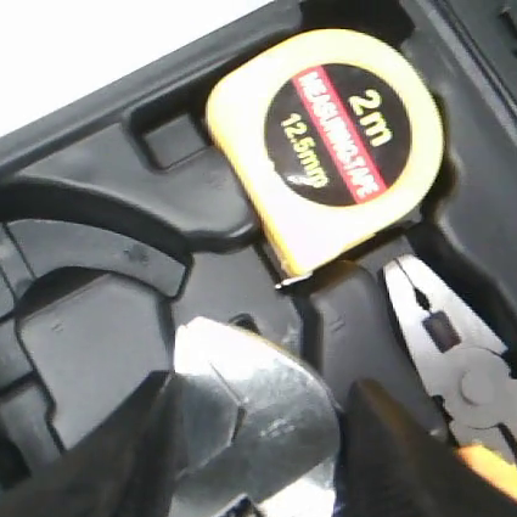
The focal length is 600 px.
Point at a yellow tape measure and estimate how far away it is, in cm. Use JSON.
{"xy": [325, 124], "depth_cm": 15.4}
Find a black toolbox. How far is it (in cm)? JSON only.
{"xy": [6, 224], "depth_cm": 17.5}
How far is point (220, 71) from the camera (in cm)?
16.1
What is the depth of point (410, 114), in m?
0.16
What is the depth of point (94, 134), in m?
0.16
